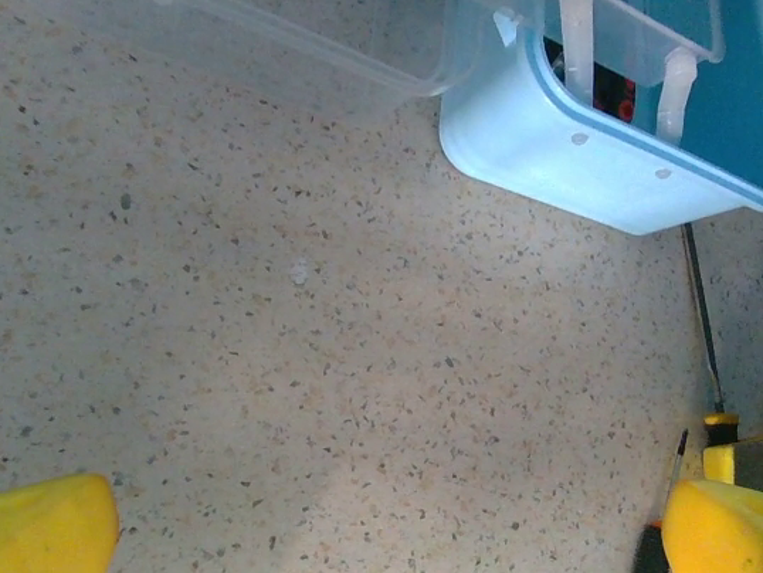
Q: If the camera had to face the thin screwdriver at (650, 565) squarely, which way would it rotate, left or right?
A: right
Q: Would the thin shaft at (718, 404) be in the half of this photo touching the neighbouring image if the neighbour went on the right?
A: yes
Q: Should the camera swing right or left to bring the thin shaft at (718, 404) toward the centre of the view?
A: right
